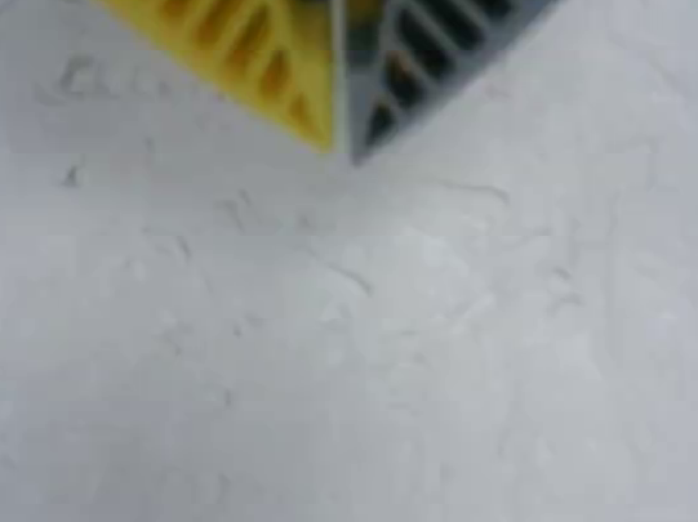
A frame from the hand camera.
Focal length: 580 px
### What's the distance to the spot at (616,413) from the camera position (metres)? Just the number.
0.128

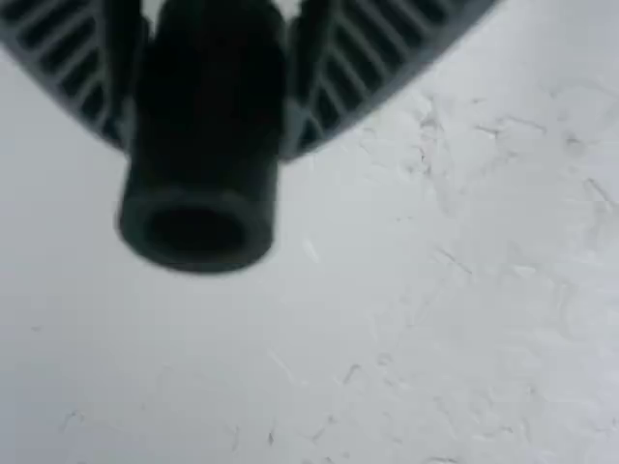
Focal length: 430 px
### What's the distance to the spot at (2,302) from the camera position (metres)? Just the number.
0.241

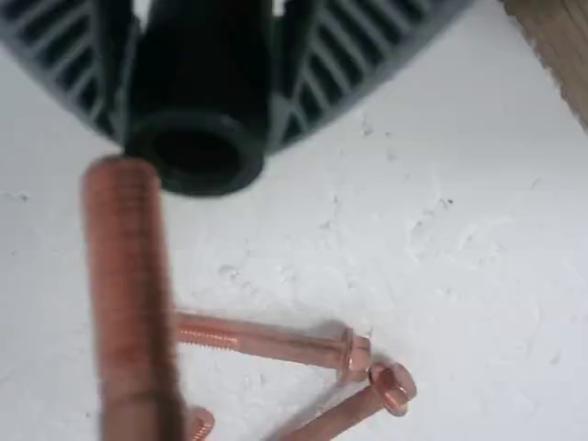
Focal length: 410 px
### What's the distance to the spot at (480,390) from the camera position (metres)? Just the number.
0.195

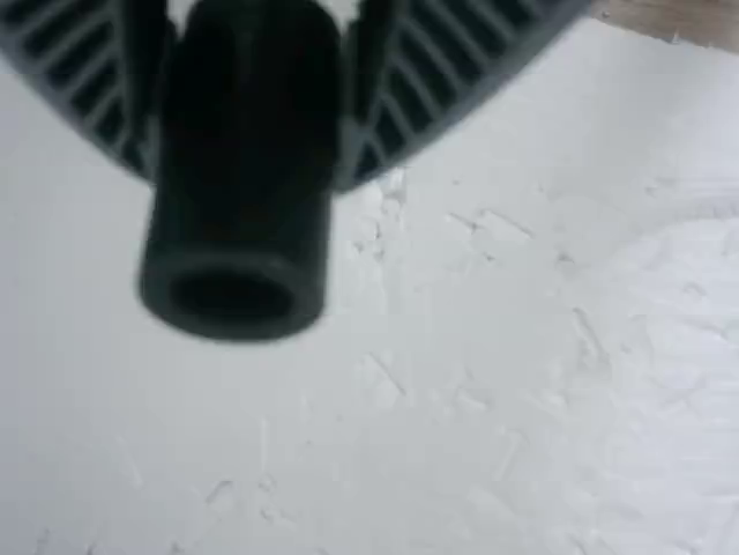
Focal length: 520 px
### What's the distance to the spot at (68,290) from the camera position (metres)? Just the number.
0.227

